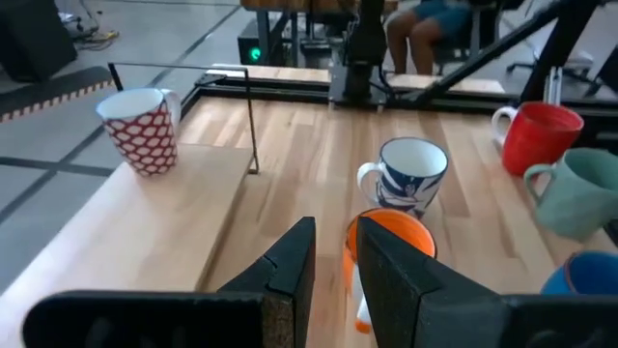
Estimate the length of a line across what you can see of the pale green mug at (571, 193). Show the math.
Physical span: about 12.2 cm
Edge pixels: (571, 149), (571, 238)
Span in the image = 238 - 149 = 89 px
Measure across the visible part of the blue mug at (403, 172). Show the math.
Physical span: about 7.9 cm
Edge pixels: (378, 162), (438, 187)
Span in the image = sqrt((438 - 378)^2 + (187 - 162)^2) = 65 px
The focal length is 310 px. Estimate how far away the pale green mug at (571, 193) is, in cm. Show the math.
Depth = focal length * physical span / span in the image = 310 * 12.2 / 89 = 42.5 cm
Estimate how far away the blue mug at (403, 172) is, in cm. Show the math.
Depth = focal length * physical span / span in the image = 310 * 7.9 / 65 = 37.7 cm
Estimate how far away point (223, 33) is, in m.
3.527
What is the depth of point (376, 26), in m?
0.584
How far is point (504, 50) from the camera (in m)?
0.591
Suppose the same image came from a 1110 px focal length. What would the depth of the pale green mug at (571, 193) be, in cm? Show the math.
Depth = focal length * physical span / span in the image = 1110 * 12.2 / 89 = 152.2 cm
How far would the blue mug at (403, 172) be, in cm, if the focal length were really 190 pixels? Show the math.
Depth = focal length * physical span / span in the image = 190 * 7.9 / 65 = 23.1 cm
